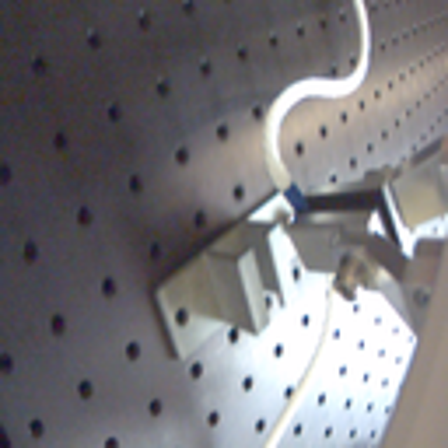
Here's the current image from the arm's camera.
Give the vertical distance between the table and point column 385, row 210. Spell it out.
three inches

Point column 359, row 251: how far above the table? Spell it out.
four inches

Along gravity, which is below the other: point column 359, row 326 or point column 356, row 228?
point column 359, row 326

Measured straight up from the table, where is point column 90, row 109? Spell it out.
zero inches

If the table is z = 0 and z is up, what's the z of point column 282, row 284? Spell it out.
one inch

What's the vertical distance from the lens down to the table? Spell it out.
six inches

